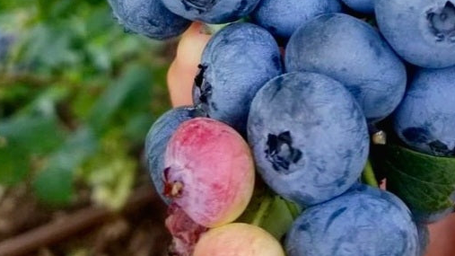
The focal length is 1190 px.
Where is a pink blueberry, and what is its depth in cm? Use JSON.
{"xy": [208, 172], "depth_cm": 16.3}
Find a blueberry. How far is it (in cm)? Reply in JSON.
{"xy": [307, 136], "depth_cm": 16.2}
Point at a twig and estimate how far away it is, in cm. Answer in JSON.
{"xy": [45, 235], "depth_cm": 53.6}
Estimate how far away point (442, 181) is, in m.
0.17
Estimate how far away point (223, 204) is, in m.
0.17
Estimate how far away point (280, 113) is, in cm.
16.3
